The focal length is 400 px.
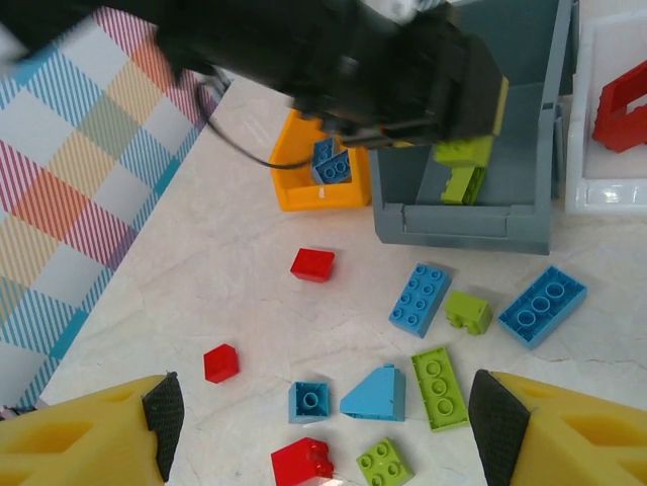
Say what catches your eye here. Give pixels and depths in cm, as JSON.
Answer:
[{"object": "table", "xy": [182, 262], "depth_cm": 60.1}, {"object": "loose legos", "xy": [419, 299], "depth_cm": 36.4}]

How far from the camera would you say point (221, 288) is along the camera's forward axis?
0.531m

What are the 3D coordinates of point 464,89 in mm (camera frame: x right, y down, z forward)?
(79, -84, 213)

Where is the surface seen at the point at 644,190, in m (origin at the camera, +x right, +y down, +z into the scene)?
(0.250, -0.041, 0.302)

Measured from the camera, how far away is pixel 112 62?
71.3cm

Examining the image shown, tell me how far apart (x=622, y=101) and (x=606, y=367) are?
0.251 m

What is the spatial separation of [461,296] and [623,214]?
5.62 inches

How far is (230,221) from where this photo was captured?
0.597 m

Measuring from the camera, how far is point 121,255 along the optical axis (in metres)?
0.759

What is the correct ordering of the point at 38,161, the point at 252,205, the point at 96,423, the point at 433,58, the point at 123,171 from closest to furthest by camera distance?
1. the point at 96,423
2. the point at 433,58
3. the point at 252,205
4. the point at 38,161
5. the point at 123,171

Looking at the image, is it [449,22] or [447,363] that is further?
[447,363]

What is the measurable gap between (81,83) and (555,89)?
71.3 centimetres

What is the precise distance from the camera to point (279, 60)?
6.86 inches

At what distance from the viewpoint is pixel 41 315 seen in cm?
65.6

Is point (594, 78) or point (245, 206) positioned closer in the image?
point (594, 78)

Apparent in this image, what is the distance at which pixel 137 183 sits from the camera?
0.773m

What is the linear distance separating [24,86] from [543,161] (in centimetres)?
71.9

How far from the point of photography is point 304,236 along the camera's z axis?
50.6cm
